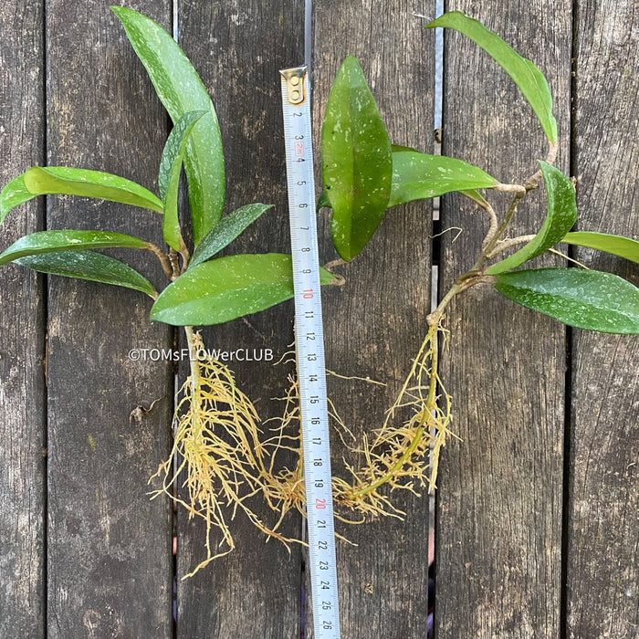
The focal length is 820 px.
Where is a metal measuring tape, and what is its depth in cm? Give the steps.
Location: (312, 350)
Endpoints: (298, 67), (326, 637)
Size in pixels = √((326 − 298)² + (637 − 67)²) = 571 px
Actual size ≈ 27.2 cm
Depth = focal length × actual size ÷ size in pixels = 820 × 27.2 ÷ 571 = 39.1 cm
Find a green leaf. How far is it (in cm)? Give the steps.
Location: (179, 103)
Endpoints: (141, 14), (219, 218)
Size in pixels = √((219 − 141)² + (218 − 14)²) = 218 px
Actual size ≈ 10.5 cm
Depth = focal length × actual size ÷ size in pixels = 820 × 10.5 ÷ 218 = 39.5 cm
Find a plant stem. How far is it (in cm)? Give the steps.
Location: (515, 203)
Endpoints: (478, 260), (556, 142)
Size in pixels = √((556 − 478)² + (260 − 142)²) = 141 px
Actual size ≈ 6.5 cm
Depth = focal length × actual size ÷ size in pixels = 820 × 6.5 ÷ 141 = 37.8 cm
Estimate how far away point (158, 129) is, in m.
0.42
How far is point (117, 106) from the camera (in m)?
0.42
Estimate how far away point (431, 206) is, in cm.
41.8
